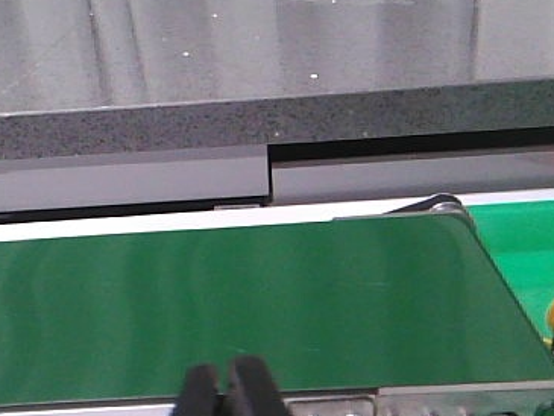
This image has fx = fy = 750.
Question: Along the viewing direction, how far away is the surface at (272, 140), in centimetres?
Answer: 59.2

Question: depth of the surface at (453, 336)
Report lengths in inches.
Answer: 13.1

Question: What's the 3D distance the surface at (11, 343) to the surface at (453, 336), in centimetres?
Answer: 19.8

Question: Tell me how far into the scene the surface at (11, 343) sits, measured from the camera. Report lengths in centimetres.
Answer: 33.7

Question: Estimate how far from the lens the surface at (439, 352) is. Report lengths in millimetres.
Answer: 320

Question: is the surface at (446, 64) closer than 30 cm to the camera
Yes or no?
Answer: No

